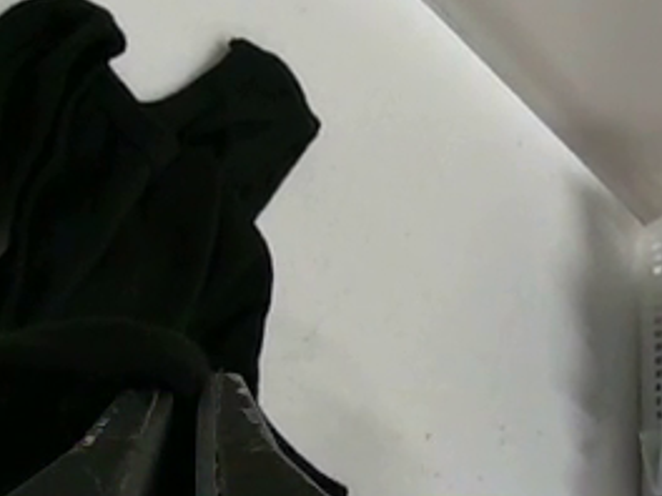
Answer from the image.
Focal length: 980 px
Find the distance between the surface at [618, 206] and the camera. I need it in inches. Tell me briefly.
Maybe 31.0 inches.
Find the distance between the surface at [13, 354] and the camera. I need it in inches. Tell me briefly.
Maybe 7.1 inches.
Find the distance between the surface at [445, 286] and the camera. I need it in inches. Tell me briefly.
Maybe 22.2 inches.
